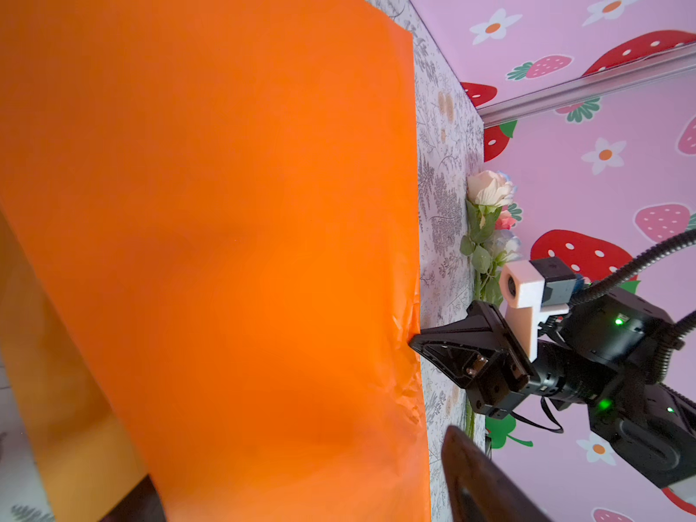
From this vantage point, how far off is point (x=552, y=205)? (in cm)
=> 65.5 centimetres
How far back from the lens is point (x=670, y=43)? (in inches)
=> 20.6 inches
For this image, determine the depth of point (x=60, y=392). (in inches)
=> 3.4 inches
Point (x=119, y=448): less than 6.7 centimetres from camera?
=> Nope
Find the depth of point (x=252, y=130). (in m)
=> 0.132 metres
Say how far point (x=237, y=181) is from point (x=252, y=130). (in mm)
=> 24 millimetres
